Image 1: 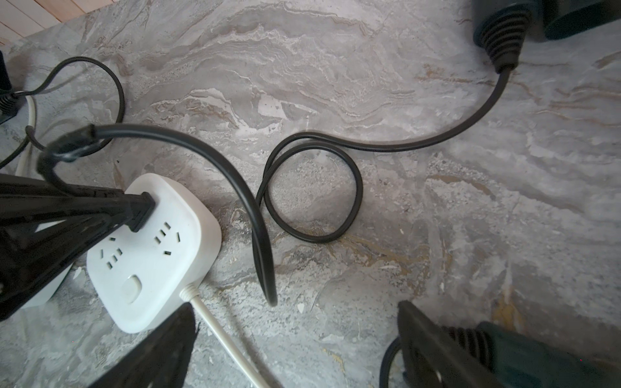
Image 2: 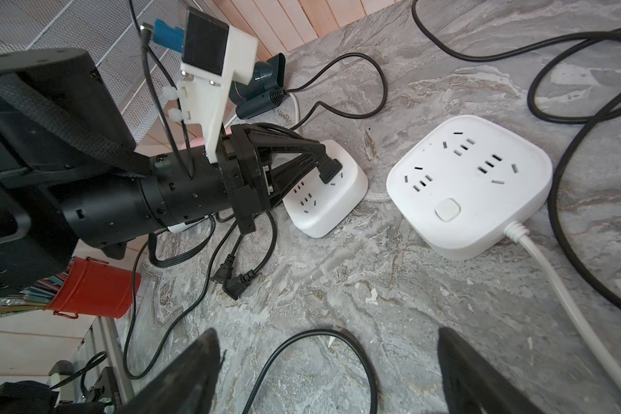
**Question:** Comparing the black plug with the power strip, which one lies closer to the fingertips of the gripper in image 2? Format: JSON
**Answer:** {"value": "power strip"}

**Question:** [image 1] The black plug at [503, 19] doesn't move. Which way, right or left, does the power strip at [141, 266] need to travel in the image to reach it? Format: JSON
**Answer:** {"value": "right"}

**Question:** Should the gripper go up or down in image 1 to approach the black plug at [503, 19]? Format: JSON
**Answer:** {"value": "up"}

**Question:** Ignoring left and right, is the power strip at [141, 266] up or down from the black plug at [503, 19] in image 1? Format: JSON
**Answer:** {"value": "down"}

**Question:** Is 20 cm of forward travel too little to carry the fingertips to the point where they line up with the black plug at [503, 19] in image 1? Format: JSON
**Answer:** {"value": false}

